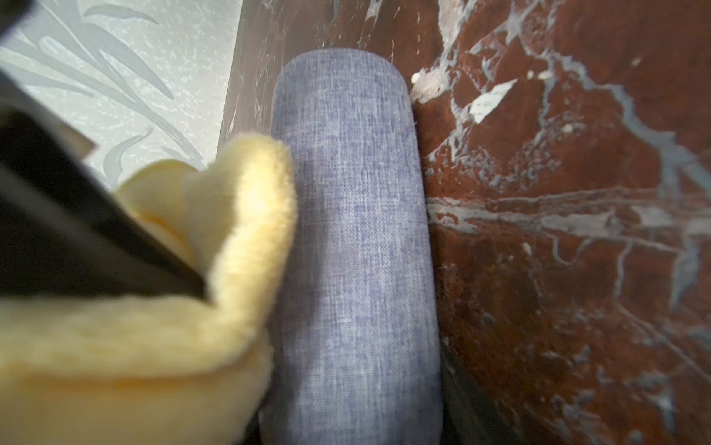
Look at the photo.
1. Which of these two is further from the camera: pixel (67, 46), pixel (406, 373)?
pixel (67, 46)
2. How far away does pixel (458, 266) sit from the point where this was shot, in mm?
98 mm
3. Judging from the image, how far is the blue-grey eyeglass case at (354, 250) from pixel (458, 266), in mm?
46 mm
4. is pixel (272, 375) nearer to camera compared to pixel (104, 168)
yes
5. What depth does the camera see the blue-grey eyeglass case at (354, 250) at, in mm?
77 mm
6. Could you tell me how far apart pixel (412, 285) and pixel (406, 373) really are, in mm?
24 mm
